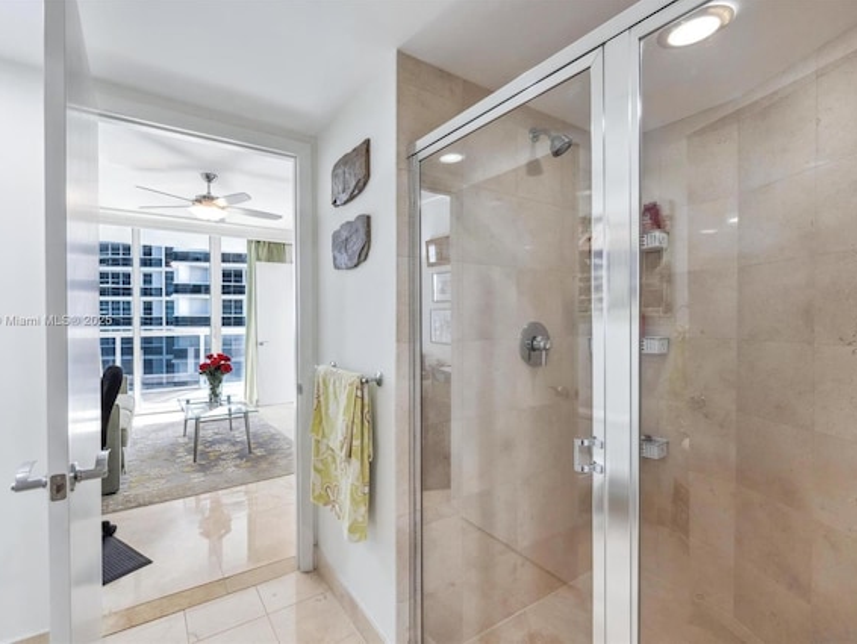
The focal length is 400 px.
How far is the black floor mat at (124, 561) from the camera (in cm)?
217.9
